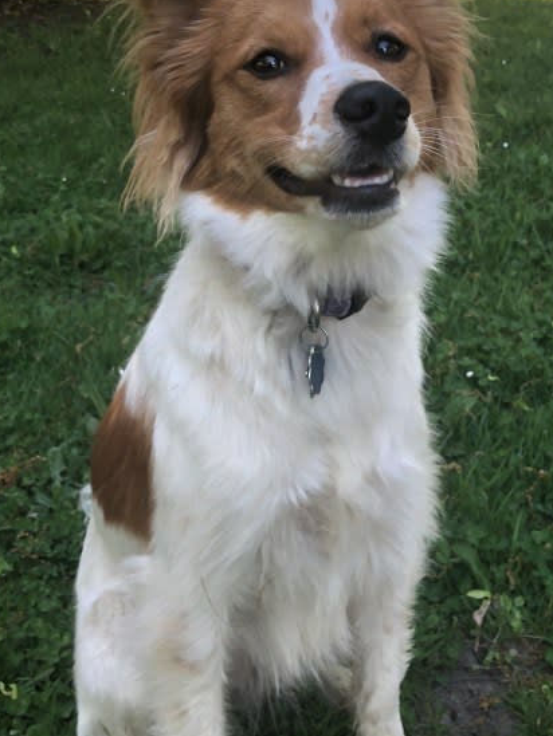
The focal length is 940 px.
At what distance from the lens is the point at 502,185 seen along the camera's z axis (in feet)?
17.0

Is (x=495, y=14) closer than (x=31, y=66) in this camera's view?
No

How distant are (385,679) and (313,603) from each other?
0.32 m

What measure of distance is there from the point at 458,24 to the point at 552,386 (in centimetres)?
164

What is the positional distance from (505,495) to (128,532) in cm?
135

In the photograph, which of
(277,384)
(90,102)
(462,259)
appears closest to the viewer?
(277,384)

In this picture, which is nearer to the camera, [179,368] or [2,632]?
[179,368]

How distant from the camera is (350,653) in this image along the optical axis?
2437 millimetres

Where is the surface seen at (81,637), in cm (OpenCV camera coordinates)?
(-48, 66, 243)

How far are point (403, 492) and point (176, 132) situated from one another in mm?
1010

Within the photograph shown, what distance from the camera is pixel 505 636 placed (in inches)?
108

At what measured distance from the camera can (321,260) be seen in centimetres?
209

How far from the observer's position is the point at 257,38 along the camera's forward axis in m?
2.14

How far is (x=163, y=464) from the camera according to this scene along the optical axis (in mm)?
2142

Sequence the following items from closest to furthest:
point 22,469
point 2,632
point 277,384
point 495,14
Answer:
point 277,384 → point 2,632 → point 22,469 → point 495,14

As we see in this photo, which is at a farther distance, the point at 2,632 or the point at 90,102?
the point at 90,102

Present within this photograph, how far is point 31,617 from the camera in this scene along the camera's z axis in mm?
2894

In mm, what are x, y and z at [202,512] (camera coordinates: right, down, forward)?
(-154, 303, 2034)

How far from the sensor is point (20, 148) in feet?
20.1

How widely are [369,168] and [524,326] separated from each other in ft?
7.13

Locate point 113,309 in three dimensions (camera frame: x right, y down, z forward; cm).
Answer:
(-72, -27, 426)

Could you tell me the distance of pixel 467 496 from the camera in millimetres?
3108

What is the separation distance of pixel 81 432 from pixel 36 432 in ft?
0.55
